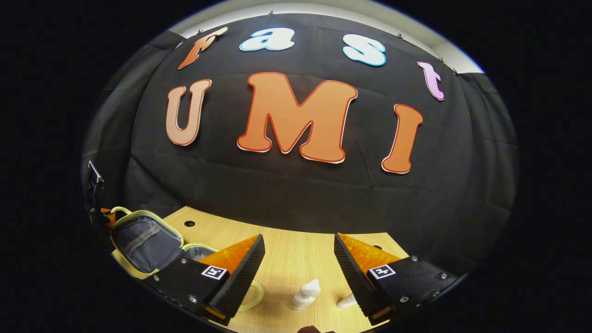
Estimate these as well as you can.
| range to the surface at (367, 158) (cm) | 44.3 |
| the surface at (248, 112)-the surface at (288, 246) closer to camera | surface at (248, 112) |
| distance camera to the surface at (289, 181) (cm) | 47.5 |
| farther target (the surface at (279, 280), the surface at (212, 237)) | surface at (212, 237) |
| the surface at (248, 112)–the surface at (288, 246) distance (cm) | 54.1 |
